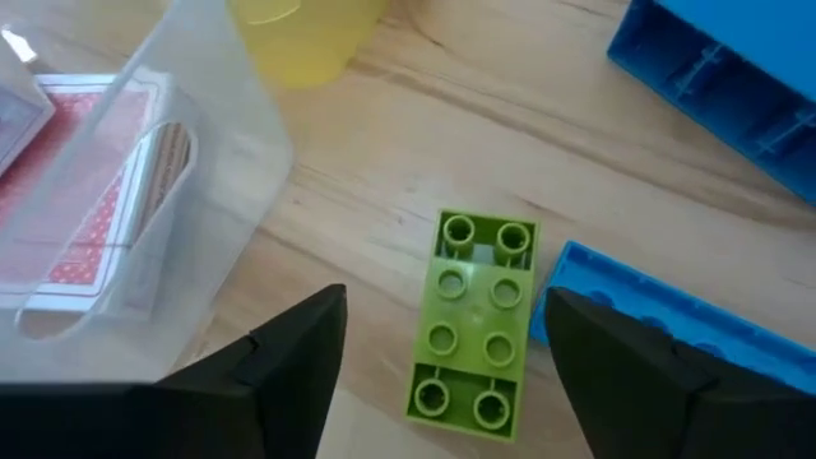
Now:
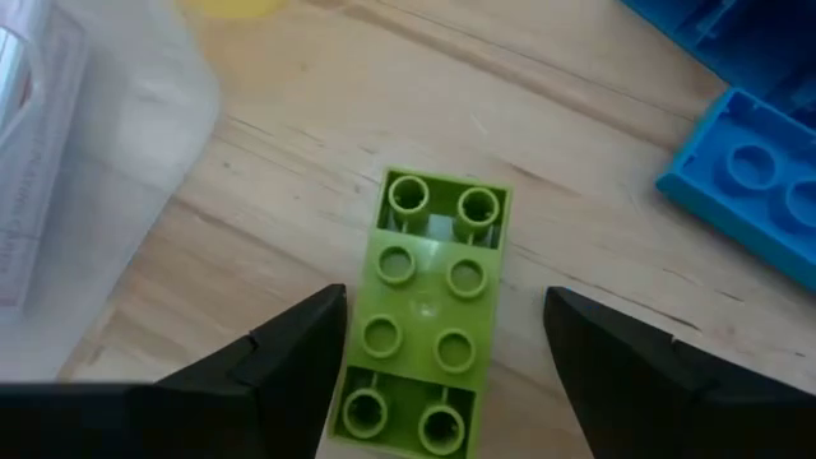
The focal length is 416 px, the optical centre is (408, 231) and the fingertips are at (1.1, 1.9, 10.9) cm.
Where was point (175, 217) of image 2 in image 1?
[259, 243]
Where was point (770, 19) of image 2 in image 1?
[736, 79]
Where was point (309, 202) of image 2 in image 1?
[362, 230]
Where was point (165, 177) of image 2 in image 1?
[252, 212]
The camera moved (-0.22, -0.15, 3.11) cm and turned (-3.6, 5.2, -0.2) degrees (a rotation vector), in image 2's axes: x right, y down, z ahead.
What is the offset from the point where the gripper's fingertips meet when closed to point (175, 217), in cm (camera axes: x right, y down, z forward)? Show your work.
Same point in image 1: (259, 243)
Lens distortion: small
Without the rotation = (259, 243) rotated by (3.6, -5.2, 0.2) degrees = (215, 216)
Shift in x = 215 − 175 = 40 px
Pixels from centre = 215 − 408 = -193 px
Depth = (focal length × move right − pixels from centre × move ahead) / shift = (416 × (-0.22) − (-193) × 3.11) / 40 = (-91.52 − (-600.23)) / 40 = 508.71 / 40 = 12.7 cm
Right of the camera = (x − centre x) × depth / focal length = (175 − 408) × 12.7 / 416 = -7.1 cm
Down from the camera = (y − centre y) × depth / focal length = (217 − 231) × 12.7 / 416 = -0.4 cm
From the fingertips = (right, down, depth) − fingertips = (-7.1, -0.4, 12.7) − (1.1, 1.9, 10.9) = (-8.2, -2.3, 1.8) cm
Between the fingers? no
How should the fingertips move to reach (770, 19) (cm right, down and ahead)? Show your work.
Same point in image 1: (736, 79)
Lens distortion: small
Without the rotation = (736, 79) rotated by (3.6, -5.2, 0.2) degrees = (686, 61)
Shift in x = 686 − 770 = -84 px
Pixels from centre = 686 − 408 = 278 px
Depth = (focal length × move right − pixels from centre × move ahead) / shift = (416 × (-0.22) − 278 × 3.11) / (-84) = (-91.52 − 864.58) / (-84) = -956.1 / (-84) = 11.4 cm
Right of the camera = (x − centre x) × depth / focal length = (770 − 408) × 11.4 / 416 = 9.9 cm
Down from the camera = (y − centre y) × depth / focal length = (19 − 231) × 11.4 / 416 = -5.8 cm
From the fingertips = (right, down, depth) − fingertips = (9.9, -5.8, 11.4) − (1.1, 1.9, 10.9) = (8.8, -7.7, 0.5) cm
Between the fingers? no
